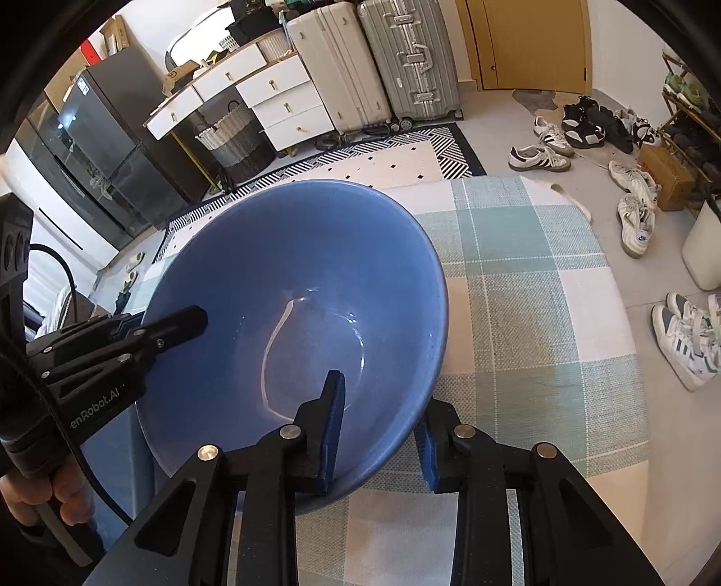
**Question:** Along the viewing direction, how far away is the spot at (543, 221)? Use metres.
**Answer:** 0.185

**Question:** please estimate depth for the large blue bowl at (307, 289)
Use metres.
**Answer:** 0.185

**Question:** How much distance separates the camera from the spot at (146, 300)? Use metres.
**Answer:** 0.326

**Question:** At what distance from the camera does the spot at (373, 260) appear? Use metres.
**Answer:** 0.147

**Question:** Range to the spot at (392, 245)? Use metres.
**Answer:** 0.130

